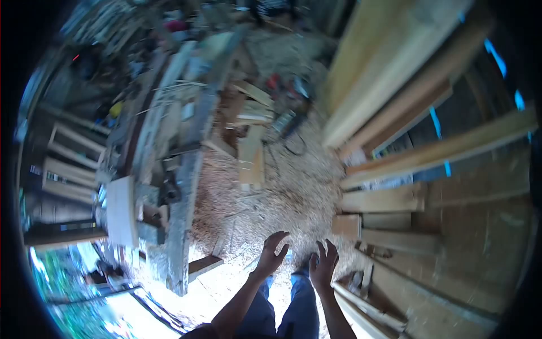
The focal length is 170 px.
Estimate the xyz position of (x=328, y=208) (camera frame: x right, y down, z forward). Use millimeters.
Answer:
(348, 238, 1155)

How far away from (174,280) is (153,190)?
0.540 meters

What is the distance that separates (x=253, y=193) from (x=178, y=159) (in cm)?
65.5

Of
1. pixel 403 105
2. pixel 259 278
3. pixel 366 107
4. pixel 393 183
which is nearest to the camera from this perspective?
pixel 259 278

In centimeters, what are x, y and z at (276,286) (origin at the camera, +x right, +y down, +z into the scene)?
(-1.2, 87.9, 116.4)

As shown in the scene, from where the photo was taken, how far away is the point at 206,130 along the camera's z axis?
2.935ft

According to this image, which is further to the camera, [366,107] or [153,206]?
[153,206]

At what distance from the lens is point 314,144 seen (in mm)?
1272

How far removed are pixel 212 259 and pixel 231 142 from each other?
3.087 feet

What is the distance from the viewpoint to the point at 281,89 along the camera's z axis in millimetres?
1381

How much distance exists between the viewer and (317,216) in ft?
3.823

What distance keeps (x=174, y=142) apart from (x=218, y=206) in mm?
614

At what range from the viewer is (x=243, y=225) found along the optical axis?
1314 millimetres

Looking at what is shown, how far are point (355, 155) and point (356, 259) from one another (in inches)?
30.01

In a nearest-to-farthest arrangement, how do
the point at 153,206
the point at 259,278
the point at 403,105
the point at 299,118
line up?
the point at 259,278
the point at 403,105
the point at 153,206
the point at 299,118

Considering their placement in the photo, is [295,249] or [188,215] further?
[295,249]

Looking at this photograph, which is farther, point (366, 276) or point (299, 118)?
point (299, 118)

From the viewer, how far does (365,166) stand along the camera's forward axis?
3.745 feet

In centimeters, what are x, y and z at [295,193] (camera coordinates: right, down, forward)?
(13.1, 13.7, 124.9)

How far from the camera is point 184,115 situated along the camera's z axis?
0.941 metres

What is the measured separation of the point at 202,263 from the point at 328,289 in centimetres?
97.6

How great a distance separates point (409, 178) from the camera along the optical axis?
1.054 meters

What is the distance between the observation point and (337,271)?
1.085 meters
